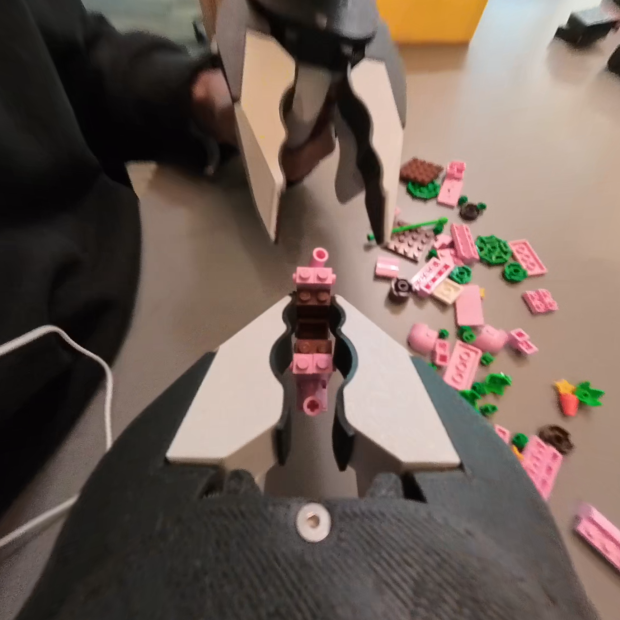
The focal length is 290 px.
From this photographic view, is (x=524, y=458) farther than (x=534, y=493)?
Yes

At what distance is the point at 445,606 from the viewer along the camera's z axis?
0.039 m

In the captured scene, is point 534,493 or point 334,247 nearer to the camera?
point 534,493

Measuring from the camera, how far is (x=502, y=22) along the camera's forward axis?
0.430 m

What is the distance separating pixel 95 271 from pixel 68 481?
0.129 metres

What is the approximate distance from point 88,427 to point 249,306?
0.392 feet

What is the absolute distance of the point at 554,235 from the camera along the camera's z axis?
9.21 inches

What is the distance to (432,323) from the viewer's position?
0.649 feet

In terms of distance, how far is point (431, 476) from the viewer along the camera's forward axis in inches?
2.31

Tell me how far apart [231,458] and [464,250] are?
8.63 inches

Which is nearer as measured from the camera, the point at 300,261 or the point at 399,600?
the point at 399,600

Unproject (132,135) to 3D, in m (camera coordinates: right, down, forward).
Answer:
(-0.164, -0.161, 0.279)

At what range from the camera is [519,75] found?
358mm

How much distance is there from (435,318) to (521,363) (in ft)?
0.194

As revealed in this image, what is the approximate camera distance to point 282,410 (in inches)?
2.90

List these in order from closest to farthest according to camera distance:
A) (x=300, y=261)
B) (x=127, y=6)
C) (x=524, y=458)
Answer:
1. (x=524, y=458)
2. (x=300, y=261)
3. (x=127, y=6)

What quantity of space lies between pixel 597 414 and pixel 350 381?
0.601ft

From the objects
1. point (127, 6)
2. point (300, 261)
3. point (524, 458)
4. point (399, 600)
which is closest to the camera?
point (399, 600)

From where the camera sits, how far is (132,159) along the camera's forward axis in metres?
0.297

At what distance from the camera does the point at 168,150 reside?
0.944 ft

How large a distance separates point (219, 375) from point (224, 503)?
3.9 cm

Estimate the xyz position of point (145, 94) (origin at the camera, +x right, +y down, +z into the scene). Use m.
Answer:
(-0.138, -0.180, 0.254)

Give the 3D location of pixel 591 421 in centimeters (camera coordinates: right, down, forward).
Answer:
(16.5, 6.5, 16.3)
